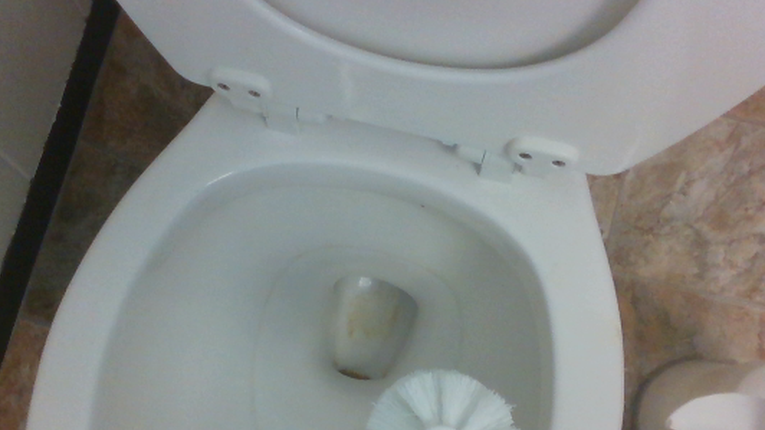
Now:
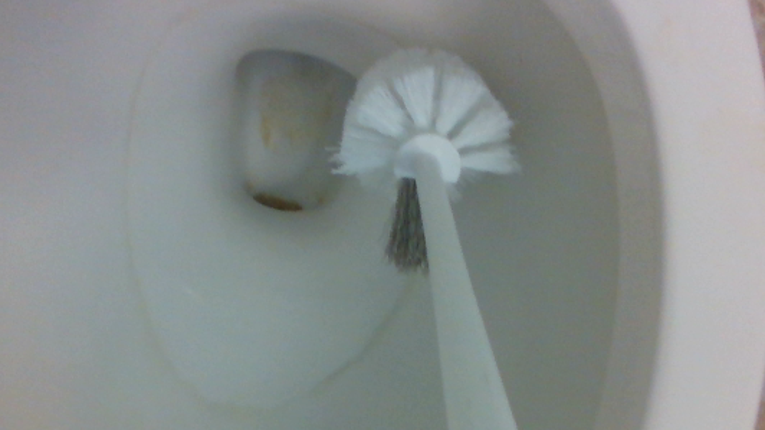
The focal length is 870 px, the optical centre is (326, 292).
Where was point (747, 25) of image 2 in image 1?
[596, 237]
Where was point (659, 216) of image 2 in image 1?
[551, 340]
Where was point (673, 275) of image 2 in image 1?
[557, 372]
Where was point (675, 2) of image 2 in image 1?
[554, 224]
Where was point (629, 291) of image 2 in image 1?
[539, 386]
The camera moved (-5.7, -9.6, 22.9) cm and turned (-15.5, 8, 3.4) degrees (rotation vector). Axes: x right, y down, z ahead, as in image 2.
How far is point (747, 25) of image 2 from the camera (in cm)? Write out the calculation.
Match in image 1: (596, 237)
Lens distortion: small
With the camera's turn undone = (596, 237) rotated by (15.5, -8, -3.4) degrees = (468, -17)
Parallax in x = 468 - 747 = -279 px
Pixels from centre = 468 - 326 = 142 px
Depth = (focal length * move right - pixels from centre * move ahead) / parallax = (870 * (-5.7) - 142 * 22.9) / (-279) = (-4959 - 3251.8) / (-279) = -8210.8 / (-279) = 29.4 cm
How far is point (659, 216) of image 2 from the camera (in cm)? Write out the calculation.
Match in image 1: (551, 340)
Lens distortion: small
With the camera's turn undone = (551, 340) rotated by (15.5, -8, -3.4) degrees = (424, 93)
Parallax in x = 424 - 659 = -235 px
Pixels from centre = 424 - 326 = 98 px
Depth = (focal length * move right - pixels from centre * move ahead) / parallax = (870 * (-5.7) - 98 * 22.9) / (-235) = (-4959 - 2244.2) / (-235) = -7203.2 / (-235) = 30.7 cm
